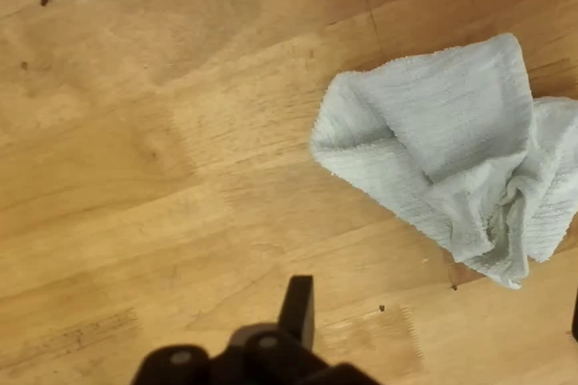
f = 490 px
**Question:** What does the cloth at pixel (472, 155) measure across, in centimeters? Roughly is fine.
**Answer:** 18

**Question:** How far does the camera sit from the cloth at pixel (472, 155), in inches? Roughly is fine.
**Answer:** 13

